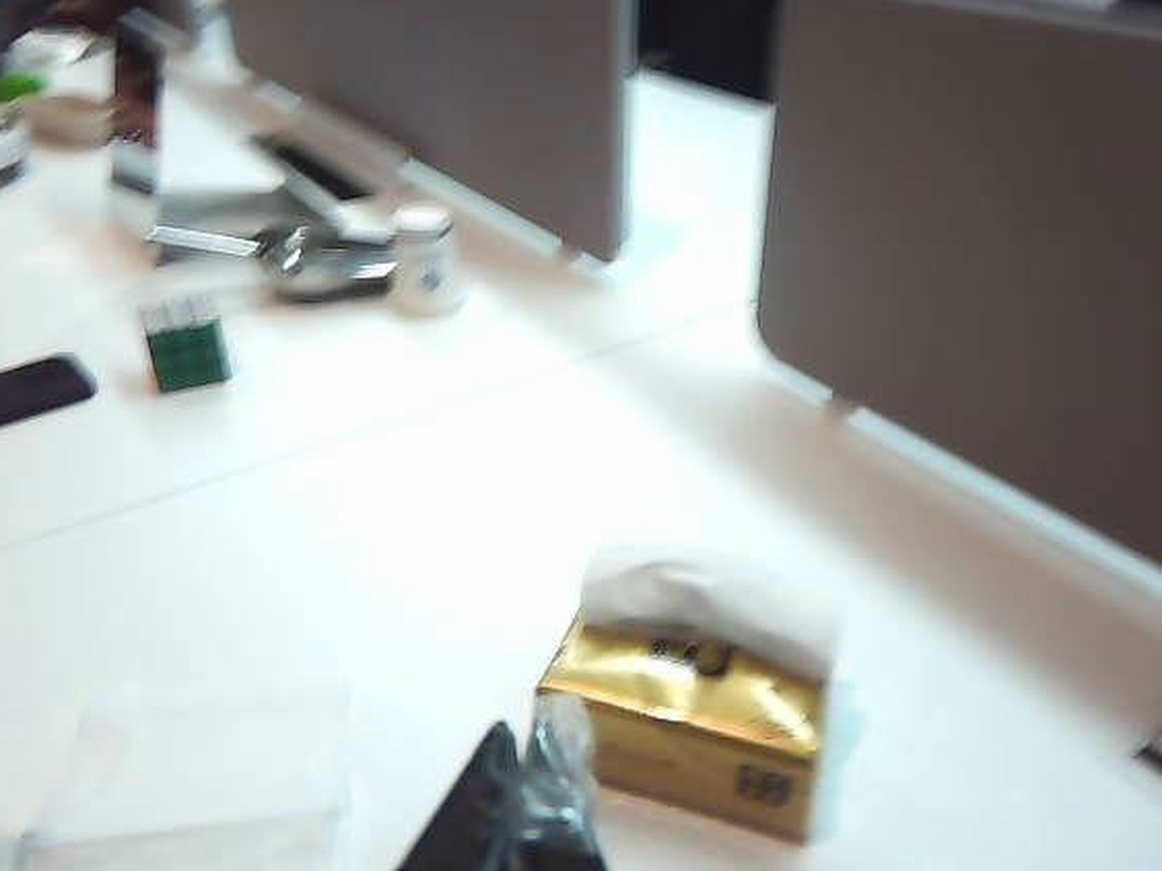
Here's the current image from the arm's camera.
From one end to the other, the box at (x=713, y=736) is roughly 0.13 metres.
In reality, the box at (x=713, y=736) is 0.08 metres wide.
